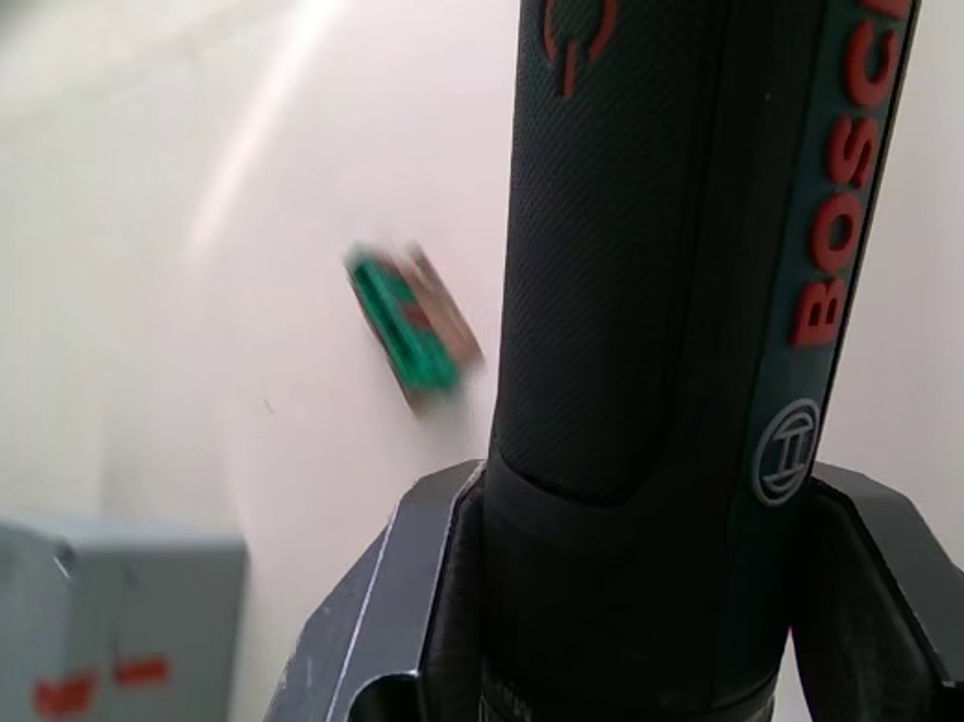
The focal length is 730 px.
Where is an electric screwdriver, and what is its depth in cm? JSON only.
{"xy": [700, 139], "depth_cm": 5.6}
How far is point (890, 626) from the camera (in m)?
0.062
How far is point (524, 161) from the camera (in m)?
0.064
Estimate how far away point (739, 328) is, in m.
0.060
